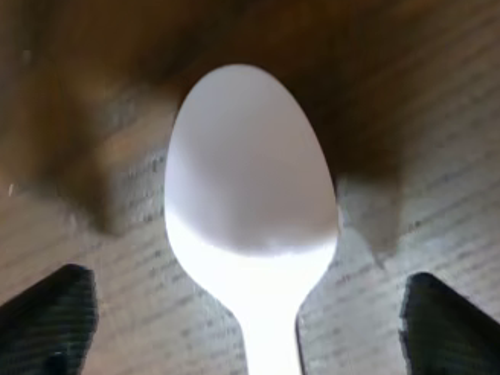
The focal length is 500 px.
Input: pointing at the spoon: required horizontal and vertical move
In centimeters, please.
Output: 0.1 cm to the right; 1.4 cm up
